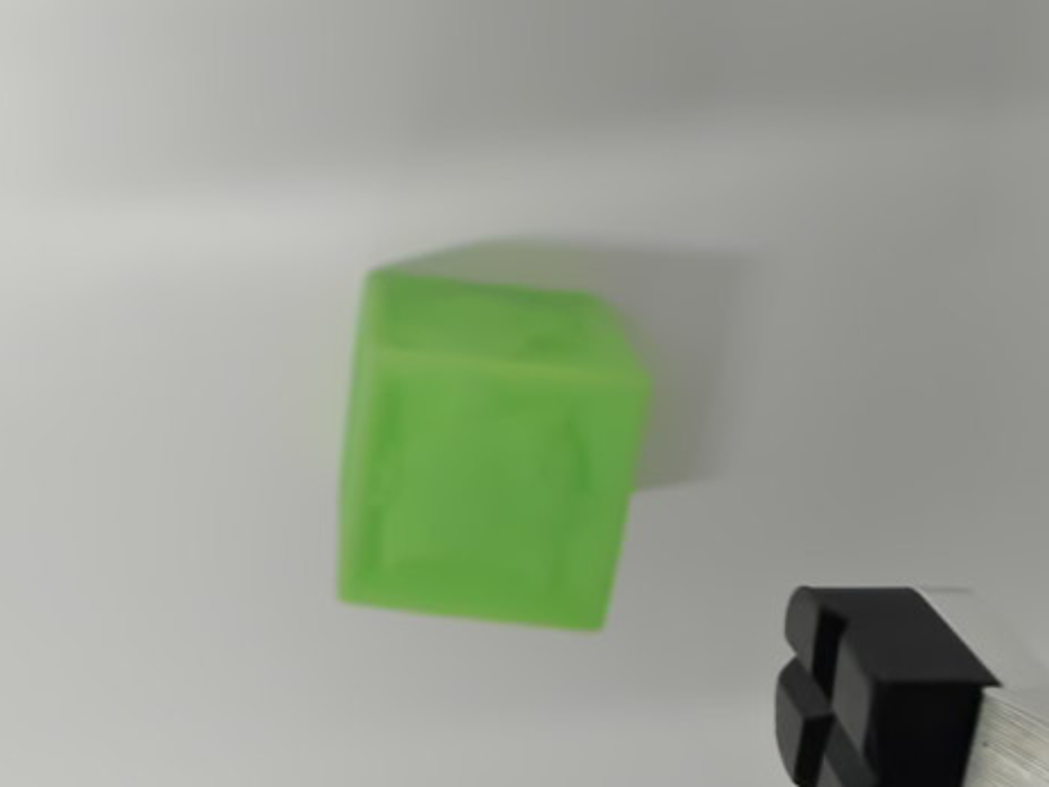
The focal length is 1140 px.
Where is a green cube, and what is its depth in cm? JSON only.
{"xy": [499, 398], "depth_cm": 21.6}
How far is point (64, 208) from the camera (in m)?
0.257
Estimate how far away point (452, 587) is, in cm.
23.0
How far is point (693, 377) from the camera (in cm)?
26.8
